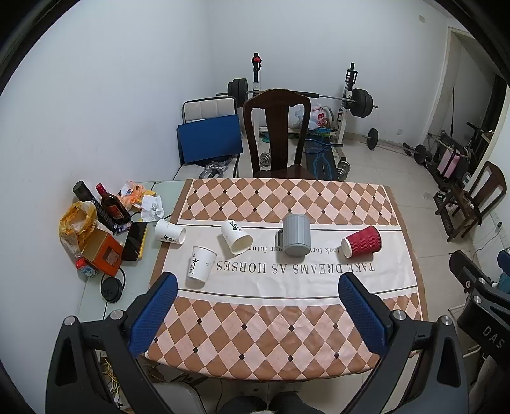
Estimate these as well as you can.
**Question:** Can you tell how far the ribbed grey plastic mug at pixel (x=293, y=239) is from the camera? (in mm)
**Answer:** 521 mm

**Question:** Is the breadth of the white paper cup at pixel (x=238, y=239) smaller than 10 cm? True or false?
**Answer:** True

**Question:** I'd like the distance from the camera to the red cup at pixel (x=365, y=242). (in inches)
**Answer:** 19.8 in

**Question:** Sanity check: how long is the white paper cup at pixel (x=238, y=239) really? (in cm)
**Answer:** 10.4 cm

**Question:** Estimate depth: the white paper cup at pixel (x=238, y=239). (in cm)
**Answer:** 53.0 cm

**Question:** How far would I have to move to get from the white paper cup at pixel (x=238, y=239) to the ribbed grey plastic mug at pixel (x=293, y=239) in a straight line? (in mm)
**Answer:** 149 mm

